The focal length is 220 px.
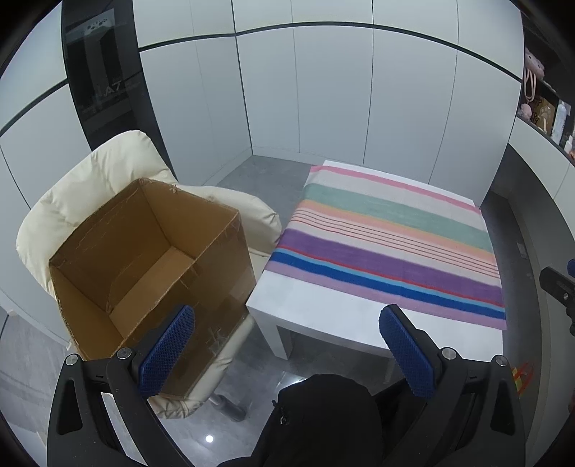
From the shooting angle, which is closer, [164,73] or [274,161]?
[164,73]

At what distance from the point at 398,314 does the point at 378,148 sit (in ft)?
4.610

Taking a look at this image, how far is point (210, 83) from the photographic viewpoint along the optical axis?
1.043 meters

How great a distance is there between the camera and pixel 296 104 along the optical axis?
49.39 inches

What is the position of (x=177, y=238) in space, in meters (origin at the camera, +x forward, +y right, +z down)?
(0.476, -0.255, -0.010)

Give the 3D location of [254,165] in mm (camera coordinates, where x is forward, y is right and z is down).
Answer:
(1603, -241, -586)

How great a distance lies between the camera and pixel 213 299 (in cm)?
28.7

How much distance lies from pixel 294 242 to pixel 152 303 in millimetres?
349

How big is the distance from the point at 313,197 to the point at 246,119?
51.21 inches

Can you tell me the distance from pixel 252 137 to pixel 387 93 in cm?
106.6

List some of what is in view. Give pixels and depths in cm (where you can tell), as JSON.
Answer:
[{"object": "low white table", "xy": [323, 316], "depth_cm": 35.8}, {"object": "cream padded chair", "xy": [90, 187]}, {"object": "striped cloth", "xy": [388, 241], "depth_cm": 45.4}, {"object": "dark bag", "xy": [323, 413]}]

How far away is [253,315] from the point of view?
40.8cm

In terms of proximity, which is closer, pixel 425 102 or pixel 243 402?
pixel 243 402

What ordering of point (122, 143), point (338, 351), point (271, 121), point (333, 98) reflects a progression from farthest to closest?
point (271, 121)
point (333, 98)
point (338, 351)
point (122, 143)

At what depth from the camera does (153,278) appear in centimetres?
46.6

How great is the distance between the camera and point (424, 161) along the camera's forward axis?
3.666 ft

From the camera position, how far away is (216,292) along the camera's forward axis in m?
0.286

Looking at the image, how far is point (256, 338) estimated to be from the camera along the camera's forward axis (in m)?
0.774
